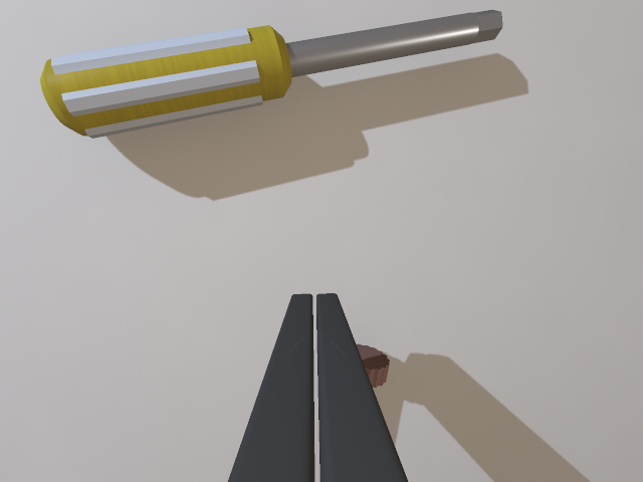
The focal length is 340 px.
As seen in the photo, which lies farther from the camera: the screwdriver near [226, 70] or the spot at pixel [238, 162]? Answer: the spot at pixel [238, 162]
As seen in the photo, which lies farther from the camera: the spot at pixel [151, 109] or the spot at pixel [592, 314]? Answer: the spot at pixel [592, 314]
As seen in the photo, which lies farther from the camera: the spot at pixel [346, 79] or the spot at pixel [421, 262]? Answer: the spot at pixel [421, 262]
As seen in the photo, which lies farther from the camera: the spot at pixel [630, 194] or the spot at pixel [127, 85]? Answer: the spot at pixel [630, 194]
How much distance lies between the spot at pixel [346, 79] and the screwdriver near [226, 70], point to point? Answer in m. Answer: 0.045 m
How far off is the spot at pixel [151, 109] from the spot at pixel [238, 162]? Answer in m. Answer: 0.031 m
